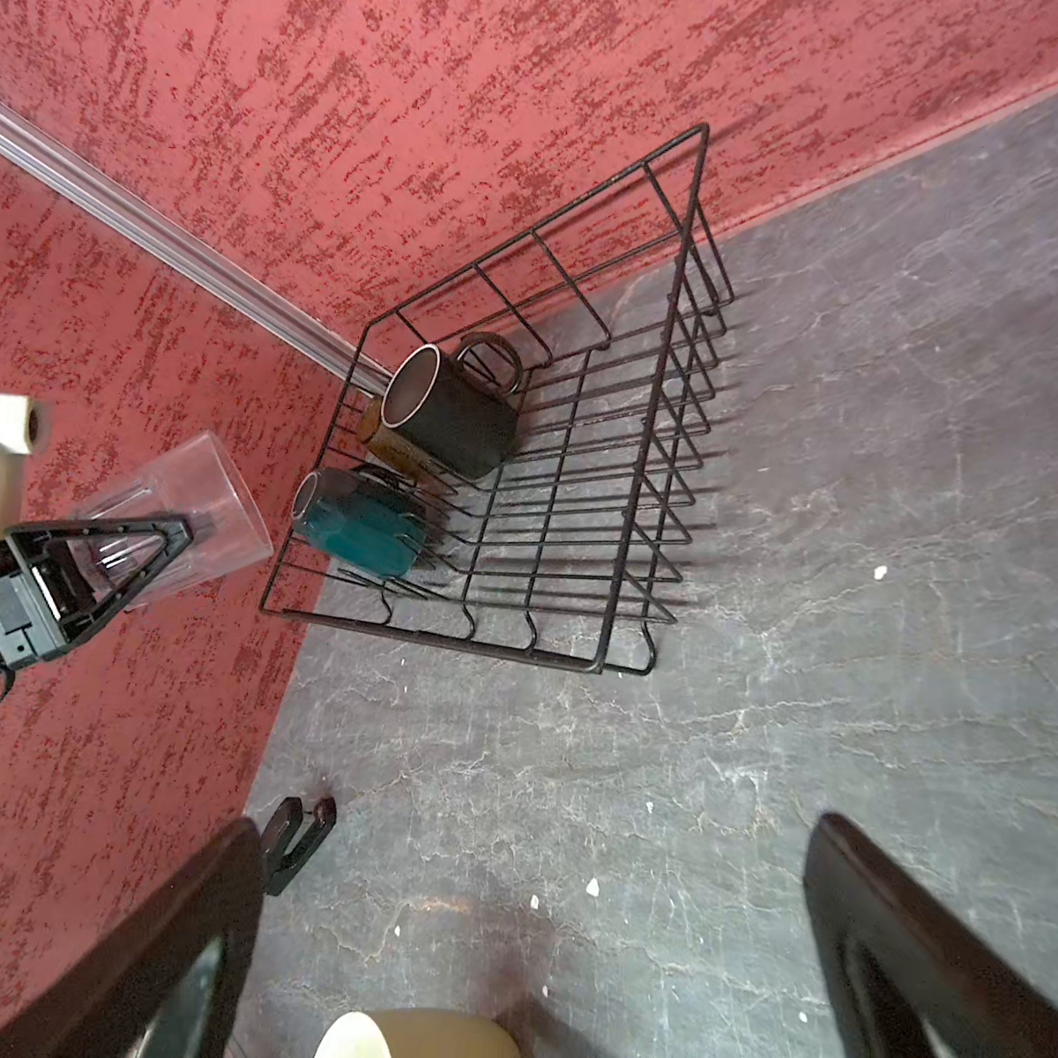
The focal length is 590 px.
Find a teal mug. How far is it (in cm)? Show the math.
Position in the image: (356, 519)
Opposite edges: (300, 484), (423, 545)
Size in pixels = sqrt((423 - 300)^2 + (545 - 484)^2) = 137 px
Actual size ≈ 12.7 cm
Depth = focal length * actual size / size in pixels = 590 * 12.7 / 137 = 54.7 cm
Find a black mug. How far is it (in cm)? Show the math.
Position in the image: (444, 409)
Opposite edges: (407, 358), (515, 428)
Size in pixels = sqrt((515 - 407)^2 + (428 - 358)^2) = 129 px
Actual size ≈ 11.4 cm
Depth = focal length * actual size / size in pixels = 590 * 11.4 / 129 = 52.1 cm
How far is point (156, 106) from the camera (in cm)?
56.5
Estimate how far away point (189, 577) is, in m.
0.360
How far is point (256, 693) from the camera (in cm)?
78.6
